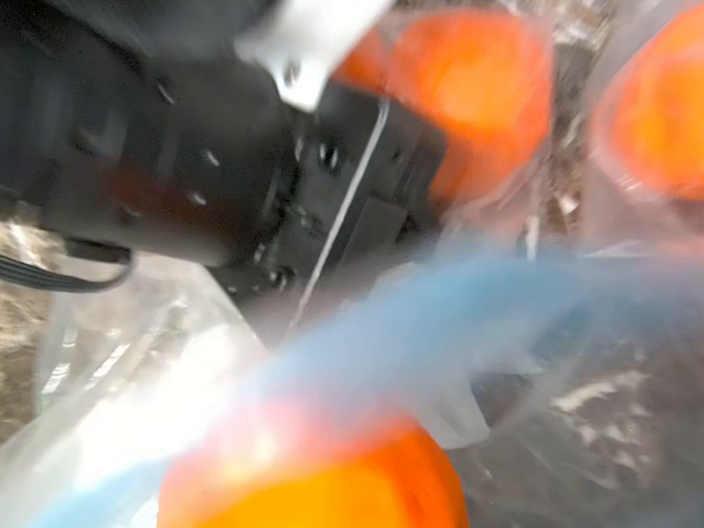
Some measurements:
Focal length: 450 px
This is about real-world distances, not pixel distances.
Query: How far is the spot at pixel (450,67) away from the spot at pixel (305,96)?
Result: The Euclidean distance from the spot at pixel (450,67) to the spot at pixel (305,96) measures 8.2 cm.
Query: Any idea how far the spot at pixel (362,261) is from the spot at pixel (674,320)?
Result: The spot at pixel (362,261) and the spot at pixel (674,320) sit about 16.5 cm from each other.
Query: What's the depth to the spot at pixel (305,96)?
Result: The spot at pixel (305,96) lies at roughly 12.1 cm from the camera.
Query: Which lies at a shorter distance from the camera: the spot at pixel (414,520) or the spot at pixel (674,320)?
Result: In this photo, of the spot at pixel (414,520) and the spot at pixel (674,320), the one closer to the camera is the spot at pixel (414,520).
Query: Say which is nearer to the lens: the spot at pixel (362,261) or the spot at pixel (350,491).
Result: The nearer to the camera, of the spot at pixel (362,261) and the spot at pixel (350,491), is the spot at pixel (350,491).
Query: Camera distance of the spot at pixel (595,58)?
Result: Looking through the camera, the spot at pixel (595,58) is about 26.4 cm away.
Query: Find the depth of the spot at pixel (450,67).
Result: Looking through the camera, the spot at pixel (450,67) is about 18.1 cm away.
